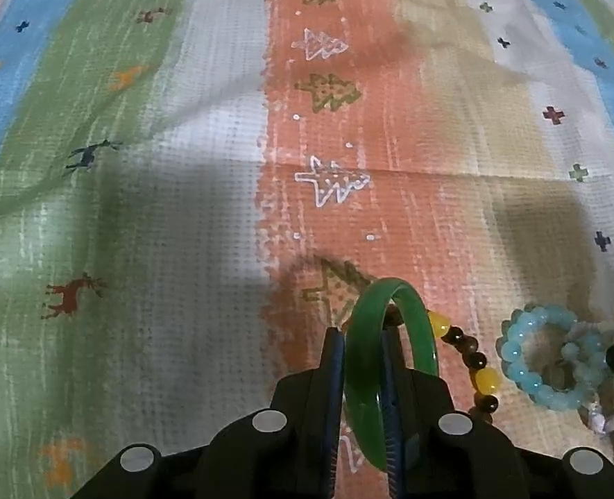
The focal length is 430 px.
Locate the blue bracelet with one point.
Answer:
(544, 364)

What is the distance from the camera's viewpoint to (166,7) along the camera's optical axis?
0.306 metres

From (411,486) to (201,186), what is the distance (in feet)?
0.654

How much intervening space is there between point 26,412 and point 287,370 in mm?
135

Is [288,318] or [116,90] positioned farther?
[116,90]

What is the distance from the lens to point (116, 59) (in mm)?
273

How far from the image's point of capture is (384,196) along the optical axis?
24.5cm

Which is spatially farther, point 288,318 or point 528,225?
point 528,225

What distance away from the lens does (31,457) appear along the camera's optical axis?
6.07 inches

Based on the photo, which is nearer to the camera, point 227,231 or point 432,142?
point 227,231

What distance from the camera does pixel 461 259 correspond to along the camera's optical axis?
0.232 meters

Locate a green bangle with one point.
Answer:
(374,325)

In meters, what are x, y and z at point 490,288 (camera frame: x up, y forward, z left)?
(-0.023, 0.227, -0.104)

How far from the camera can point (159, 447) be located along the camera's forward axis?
0.168 m

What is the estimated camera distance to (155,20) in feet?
0.976

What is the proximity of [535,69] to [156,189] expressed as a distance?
340mm

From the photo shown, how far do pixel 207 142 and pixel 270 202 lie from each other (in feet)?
0.173

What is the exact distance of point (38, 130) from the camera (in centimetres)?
23.9

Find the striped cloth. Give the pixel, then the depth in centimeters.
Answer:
(144, 196), 22.4 centimeters

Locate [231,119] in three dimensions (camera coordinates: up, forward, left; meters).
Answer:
(0.077, 0.247, 0.047)
